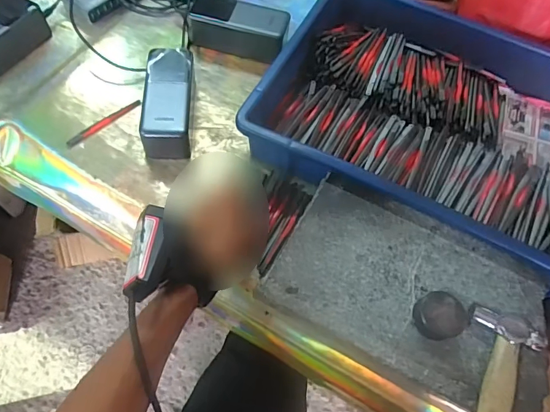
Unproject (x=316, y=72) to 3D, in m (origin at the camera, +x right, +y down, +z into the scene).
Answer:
(0.052, -0.167, 0.528)

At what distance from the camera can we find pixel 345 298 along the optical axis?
385 millimetres

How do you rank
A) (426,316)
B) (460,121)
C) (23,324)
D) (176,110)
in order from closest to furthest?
(426,316) → (176,110) → (460,121) → (23,324)

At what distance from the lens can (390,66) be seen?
532 millimetres

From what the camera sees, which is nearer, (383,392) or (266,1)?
(383,392)

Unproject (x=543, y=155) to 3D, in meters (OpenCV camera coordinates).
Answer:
(0.326, -0.062, 0.531)

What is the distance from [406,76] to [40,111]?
456 mm

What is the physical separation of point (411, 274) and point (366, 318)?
61 mm

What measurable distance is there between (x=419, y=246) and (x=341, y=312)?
0.10 m

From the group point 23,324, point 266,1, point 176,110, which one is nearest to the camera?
point 176,110

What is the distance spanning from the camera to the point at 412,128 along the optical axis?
49.7 cm

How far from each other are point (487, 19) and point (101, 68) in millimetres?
503

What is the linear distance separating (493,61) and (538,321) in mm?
317

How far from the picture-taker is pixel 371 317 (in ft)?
1.25

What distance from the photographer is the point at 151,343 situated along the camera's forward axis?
29.9 cm

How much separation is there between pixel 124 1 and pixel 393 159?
0.44 metres

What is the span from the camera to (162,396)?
86.8 cm

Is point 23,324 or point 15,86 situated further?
point 23,324

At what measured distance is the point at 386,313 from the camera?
1.256 ft

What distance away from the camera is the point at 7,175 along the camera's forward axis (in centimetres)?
49.7

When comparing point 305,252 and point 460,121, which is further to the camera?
point 460,121

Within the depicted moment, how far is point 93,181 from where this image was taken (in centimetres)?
47.1

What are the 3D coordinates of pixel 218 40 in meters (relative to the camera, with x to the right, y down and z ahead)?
(-0.075, -0.221, 0.557)
